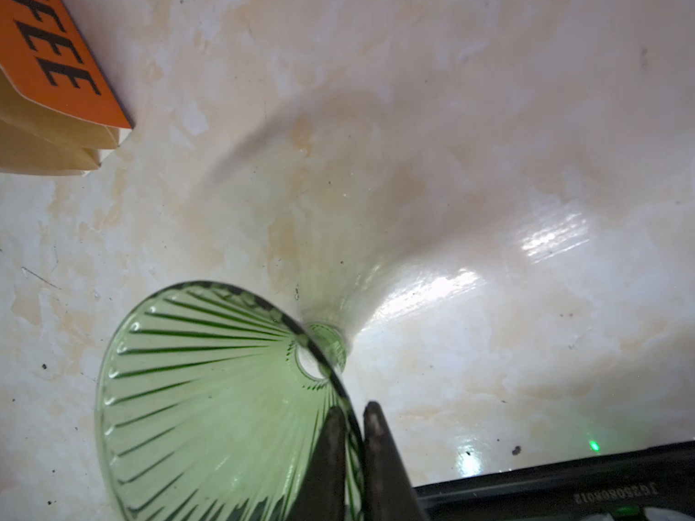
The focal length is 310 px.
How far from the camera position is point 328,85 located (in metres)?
0.122

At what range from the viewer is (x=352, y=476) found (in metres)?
0.078

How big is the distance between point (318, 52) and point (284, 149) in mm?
39

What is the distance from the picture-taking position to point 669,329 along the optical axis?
120 mm

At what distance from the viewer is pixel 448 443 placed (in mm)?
172

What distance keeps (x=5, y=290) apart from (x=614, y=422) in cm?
39.7

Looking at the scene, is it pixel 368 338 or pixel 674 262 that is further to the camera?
pixel 368 338

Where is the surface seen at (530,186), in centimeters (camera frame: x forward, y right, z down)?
(11.5, 7.0, -2.7)

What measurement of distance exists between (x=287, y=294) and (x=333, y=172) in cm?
6.7

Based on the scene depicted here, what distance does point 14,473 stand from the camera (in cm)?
36.2

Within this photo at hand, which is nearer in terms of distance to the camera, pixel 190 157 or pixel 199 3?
pixel 199 3

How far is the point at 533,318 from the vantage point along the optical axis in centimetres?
13.4

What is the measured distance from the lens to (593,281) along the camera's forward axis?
0.122 meters

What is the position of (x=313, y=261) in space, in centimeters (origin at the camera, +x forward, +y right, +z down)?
(15.5, -1.7, 0.0)

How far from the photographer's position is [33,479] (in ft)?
1.158

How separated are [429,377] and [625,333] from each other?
0.276ft

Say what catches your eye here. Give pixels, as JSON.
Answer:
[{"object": "green dripper", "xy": [210, 389]}]

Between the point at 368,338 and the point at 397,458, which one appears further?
the point at 368,338
